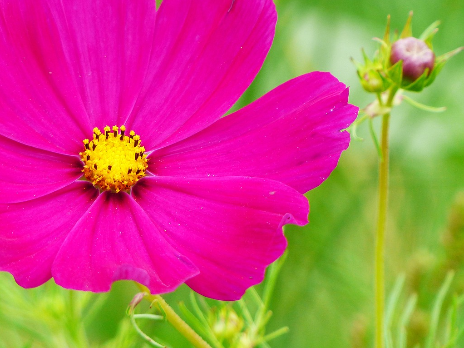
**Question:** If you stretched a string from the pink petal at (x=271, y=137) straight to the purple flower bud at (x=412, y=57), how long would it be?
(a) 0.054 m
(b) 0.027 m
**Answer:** b

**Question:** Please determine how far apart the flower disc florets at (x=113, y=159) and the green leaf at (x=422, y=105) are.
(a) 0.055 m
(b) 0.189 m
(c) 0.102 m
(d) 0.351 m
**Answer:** a

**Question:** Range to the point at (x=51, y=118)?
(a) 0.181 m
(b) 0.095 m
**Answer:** a

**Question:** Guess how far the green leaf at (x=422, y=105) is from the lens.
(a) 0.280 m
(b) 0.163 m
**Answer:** b

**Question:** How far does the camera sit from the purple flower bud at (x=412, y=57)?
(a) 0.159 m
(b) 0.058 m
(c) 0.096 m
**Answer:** a

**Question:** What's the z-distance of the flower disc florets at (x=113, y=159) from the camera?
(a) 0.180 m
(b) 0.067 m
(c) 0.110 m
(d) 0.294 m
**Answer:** a

